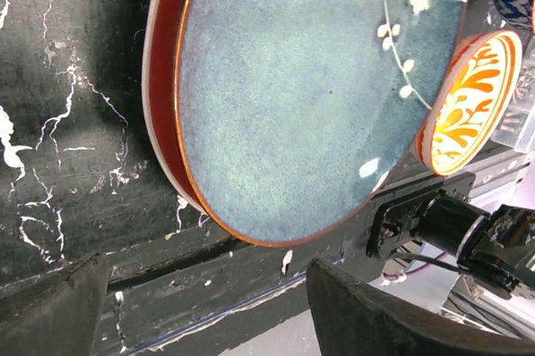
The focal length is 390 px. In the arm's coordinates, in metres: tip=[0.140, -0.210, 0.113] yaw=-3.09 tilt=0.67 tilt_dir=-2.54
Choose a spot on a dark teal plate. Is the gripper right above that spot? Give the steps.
Dark teal plate: pixel (303, 111)
Where the gripper would land: (108, 172)
Error right in the image: about 0.109 m
Error up in the image: about 0.028 m
Image right, in the arm's axes = (cos(yaw), sin(yaw)) = (cos(-3.09), sin(-3.09)) = (-0.999, -0.052)
Image up, in the arm's axes = (-sin(yaw), cos(yaw)) = (0.052, -0.999)
Move = error right * image right + error up * image up = 0.109 * (-0.999, -0.052) + 0.028 * (0.052, -0.999) = (-0.107, -0.034) m
Target = tip + move = (0.140, -0.210) + (-0.107, -0.034) = (0.033, -0.244) m
Distance to move = sqrt((-0.107)^2 + (-0.034)^2) = 0.112 m
Lined up (within 0.02 m)? 0.112 >= 0.02, so no
